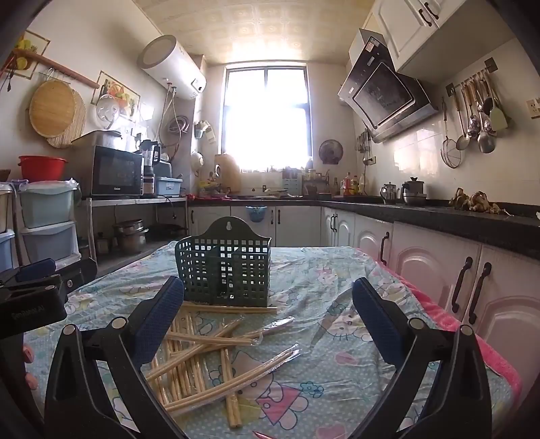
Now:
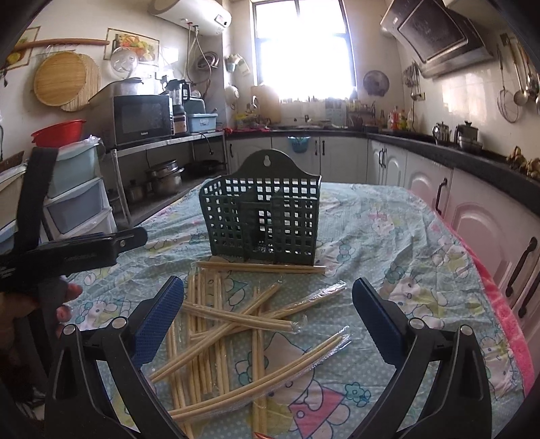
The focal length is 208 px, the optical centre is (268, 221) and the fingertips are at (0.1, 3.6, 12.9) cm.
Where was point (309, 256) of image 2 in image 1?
[263, 300]
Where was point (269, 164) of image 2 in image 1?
[230, 229]
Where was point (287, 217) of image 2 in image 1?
[244, 270]
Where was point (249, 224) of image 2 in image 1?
[214, 275]
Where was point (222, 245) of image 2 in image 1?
[191, 292]
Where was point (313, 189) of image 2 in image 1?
[265, 248]
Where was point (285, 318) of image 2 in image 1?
[247, 342]
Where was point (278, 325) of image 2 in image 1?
[244, 341]
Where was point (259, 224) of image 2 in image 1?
[221, 277]
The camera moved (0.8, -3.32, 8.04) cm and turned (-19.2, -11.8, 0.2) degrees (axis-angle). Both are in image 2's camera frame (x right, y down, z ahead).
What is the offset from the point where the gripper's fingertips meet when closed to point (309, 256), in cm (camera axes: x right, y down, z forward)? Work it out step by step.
Match in image 1: (263, 300)
Lens distortion: too large to triangulate
Depth by eye: about 29.1 cm
Right of the camera: about 6.0 cm
Down from the camera: about 5.0 cm
Offset = (right, down, depth) - fingertips = (6.0, 5.0, 29.1) - (0.1, 3.6, 12.9) = (5.9, 1.4, 16.2) cm
Would the fingertips close on that exact spot? no
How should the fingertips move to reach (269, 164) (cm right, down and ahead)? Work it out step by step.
Match in image 1: (230, 229)
Lens distortion: small
With the camera's turn undone = (230, 229) rotated by (19.2, 11.8, -0.2) degrees = (273, 158)
Parallax in y = 158 - 164 = -6 px, too small to triangulate
Depth by eye: about 32.3 cm
Right of the camera: about 0.2 cm
Down from the camera: about -9.1 cm
Offset = (right, down, depth) - fingertips = (0.2, -9.1, 32.3) - (0.1, 3.6, 12.9) = (0.1, -12.7, 19.4) cm
Would the fingertips close on that exact spot? no
